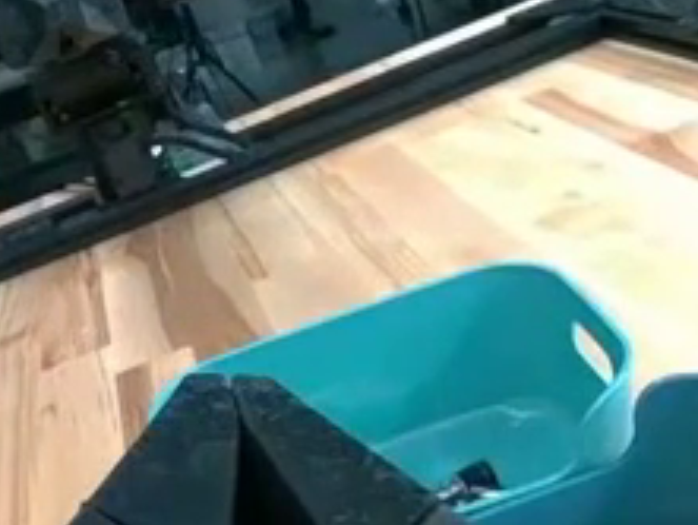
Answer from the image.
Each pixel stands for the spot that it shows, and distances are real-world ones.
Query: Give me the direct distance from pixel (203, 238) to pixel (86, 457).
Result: 240 millimetres
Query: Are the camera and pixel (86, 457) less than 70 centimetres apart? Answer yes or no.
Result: yes
